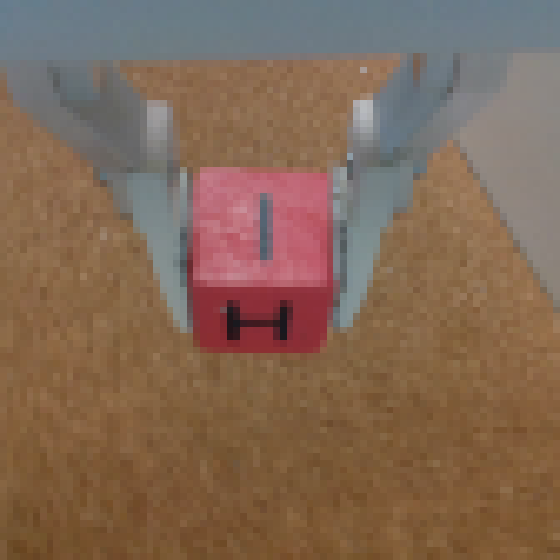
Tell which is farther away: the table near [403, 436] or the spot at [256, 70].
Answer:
The spot at [256, 70] sits farther back.
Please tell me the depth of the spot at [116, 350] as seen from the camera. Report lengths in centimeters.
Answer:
The camera is 34.7 centimeters from the spot at [116, 350].
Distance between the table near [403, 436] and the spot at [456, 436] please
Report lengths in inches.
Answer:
About 1.0 inches apart.
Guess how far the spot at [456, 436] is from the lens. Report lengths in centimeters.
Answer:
Roughly 34.0 centimeters from the viewpoint.
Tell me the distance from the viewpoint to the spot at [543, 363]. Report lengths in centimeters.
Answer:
37.3 centimeters or so.
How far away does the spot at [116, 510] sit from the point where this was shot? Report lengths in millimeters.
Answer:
Close to 300 millimeters.
